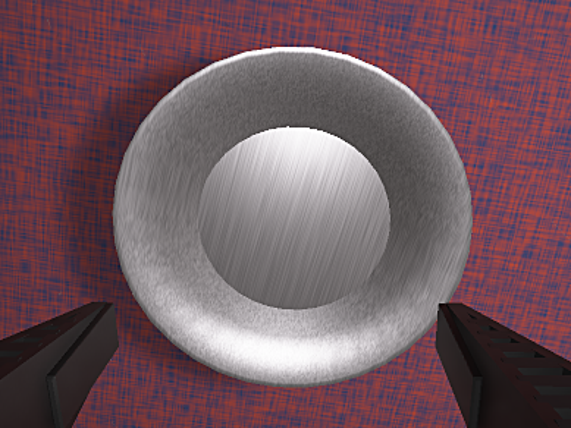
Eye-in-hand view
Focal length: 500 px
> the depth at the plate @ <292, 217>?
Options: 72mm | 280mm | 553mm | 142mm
280mm
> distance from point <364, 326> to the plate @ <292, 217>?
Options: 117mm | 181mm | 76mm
76mm
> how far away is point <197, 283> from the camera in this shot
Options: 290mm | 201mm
290mm
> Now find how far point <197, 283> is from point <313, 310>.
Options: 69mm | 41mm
69mm
